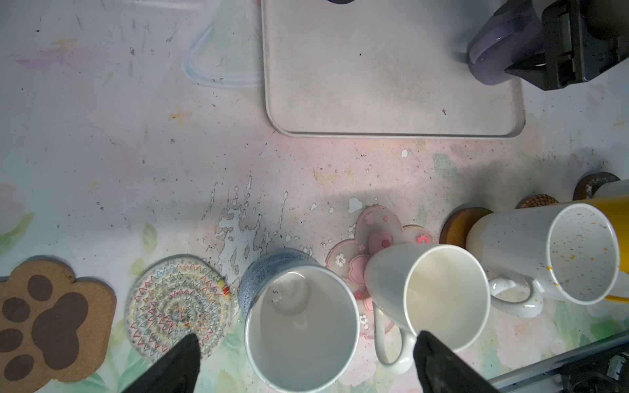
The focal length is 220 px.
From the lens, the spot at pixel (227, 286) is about 9.7 inches away.
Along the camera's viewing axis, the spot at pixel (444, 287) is 8.7 inches out.
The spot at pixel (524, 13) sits 8.8 inches from the camera.
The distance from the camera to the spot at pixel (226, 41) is 10.4 inches.
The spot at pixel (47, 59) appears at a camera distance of 9.0 inches.
